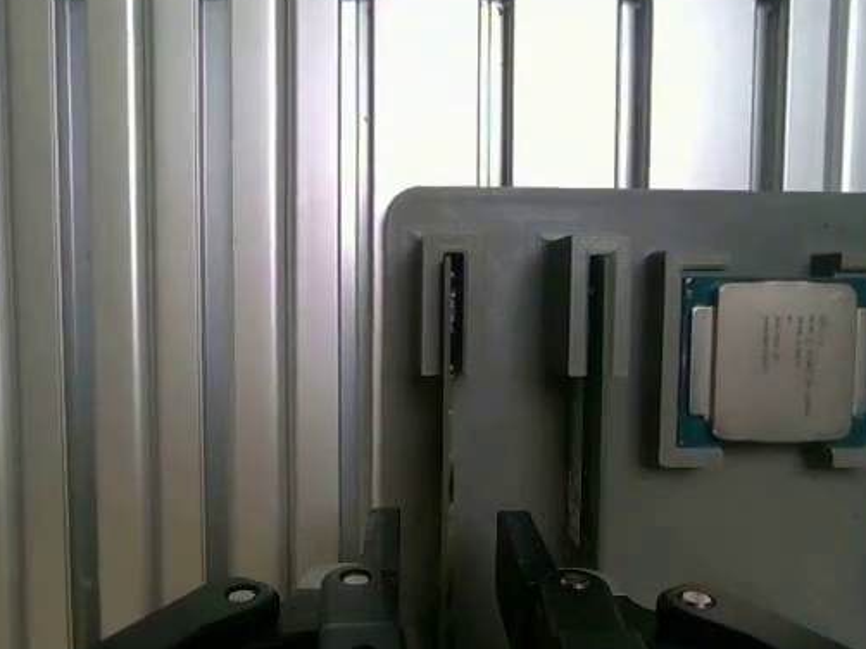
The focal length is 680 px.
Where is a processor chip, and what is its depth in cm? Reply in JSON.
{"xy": [785, 333], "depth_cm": 17.6}
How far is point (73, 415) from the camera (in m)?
0.198
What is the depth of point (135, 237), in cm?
19.4
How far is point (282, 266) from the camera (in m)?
0.195
